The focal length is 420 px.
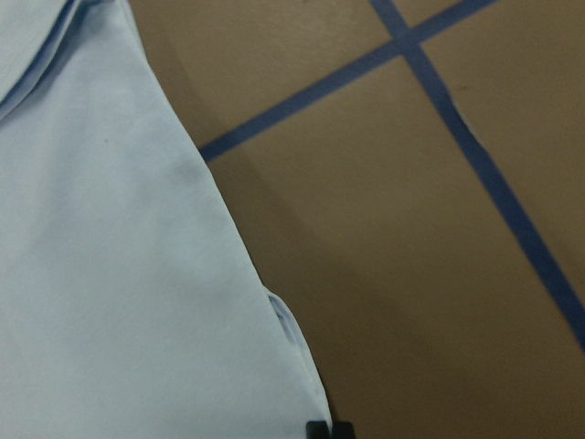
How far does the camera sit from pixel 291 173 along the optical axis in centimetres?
22.2

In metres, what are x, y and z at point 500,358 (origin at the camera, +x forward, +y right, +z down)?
(0.187, 0.091, 0.062)

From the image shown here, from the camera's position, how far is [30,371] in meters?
0.232

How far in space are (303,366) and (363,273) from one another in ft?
0.169

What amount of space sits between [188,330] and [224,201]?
0.226ft

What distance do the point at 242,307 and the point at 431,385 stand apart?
0.094 metres

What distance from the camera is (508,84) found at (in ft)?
0.675

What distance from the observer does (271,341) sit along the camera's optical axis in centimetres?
19.8

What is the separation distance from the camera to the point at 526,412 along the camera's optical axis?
0.181 meters

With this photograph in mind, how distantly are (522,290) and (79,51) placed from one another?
278mm

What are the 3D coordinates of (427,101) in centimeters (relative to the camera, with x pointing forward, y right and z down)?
(21.2, 6.7, -5.9)

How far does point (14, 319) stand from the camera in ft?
0.784

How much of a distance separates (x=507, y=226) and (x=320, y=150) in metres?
0.097

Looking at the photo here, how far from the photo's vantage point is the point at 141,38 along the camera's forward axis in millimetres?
255

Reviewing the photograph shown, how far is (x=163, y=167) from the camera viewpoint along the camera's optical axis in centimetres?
23.0

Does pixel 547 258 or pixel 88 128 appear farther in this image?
pixel 88 128

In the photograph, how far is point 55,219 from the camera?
241 millimetres

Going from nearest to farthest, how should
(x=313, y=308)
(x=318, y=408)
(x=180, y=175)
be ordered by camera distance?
(x=318, y=408), (x=313, y=308), (x=180, y=175)

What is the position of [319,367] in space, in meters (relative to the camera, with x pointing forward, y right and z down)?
(0.202, 0.012, 0.071)

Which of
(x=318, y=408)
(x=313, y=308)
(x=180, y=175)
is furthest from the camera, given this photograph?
(x=180, y=175)

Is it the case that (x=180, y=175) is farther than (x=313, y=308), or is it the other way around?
(x=180, y=175)

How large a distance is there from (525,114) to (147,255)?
20.2 cm

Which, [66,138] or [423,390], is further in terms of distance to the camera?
[66,138]
